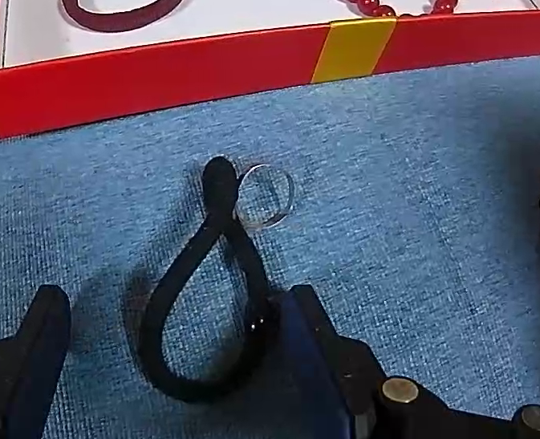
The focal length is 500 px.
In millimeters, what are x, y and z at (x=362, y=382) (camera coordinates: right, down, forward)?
(17, 29, 85)

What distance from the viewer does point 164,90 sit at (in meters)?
0.150

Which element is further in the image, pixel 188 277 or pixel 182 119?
pixel 182 119

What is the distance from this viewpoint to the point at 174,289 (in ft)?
0.426

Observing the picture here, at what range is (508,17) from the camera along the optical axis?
0.542 feet

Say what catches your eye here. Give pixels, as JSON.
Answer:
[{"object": "black hair tie", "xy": [209, 310]}]

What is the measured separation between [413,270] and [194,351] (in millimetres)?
68

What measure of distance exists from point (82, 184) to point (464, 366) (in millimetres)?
128

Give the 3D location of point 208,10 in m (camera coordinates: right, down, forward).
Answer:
(-0.022, -0.082, 0.179)

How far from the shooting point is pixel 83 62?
127mm

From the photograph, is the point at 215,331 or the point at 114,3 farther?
the point at 114,3

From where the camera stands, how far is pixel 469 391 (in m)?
0.129

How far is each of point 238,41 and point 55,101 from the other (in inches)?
2.35

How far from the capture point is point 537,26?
177 millimetres

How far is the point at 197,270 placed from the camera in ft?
0.446

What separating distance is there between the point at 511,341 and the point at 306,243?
7.3 cm

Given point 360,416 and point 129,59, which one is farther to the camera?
point 129,59

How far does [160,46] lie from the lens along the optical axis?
13.2cm
